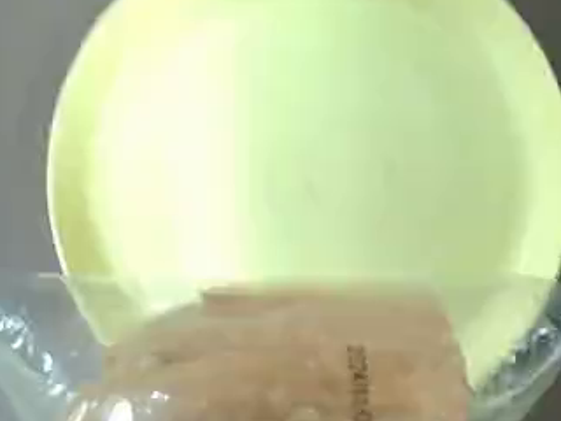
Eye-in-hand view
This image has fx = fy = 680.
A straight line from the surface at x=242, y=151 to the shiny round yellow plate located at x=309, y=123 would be 3 cm long.
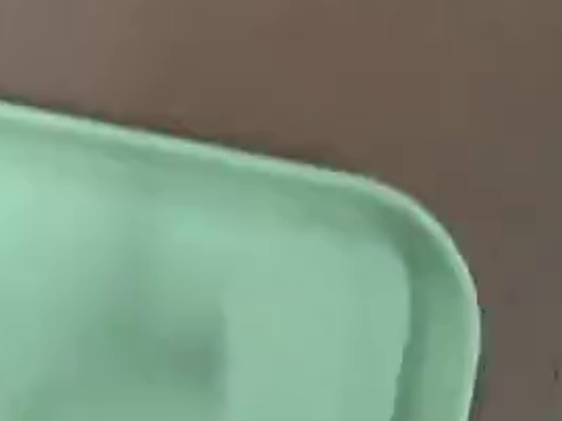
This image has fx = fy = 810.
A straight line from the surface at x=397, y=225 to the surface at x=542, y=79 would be 5 cm long.
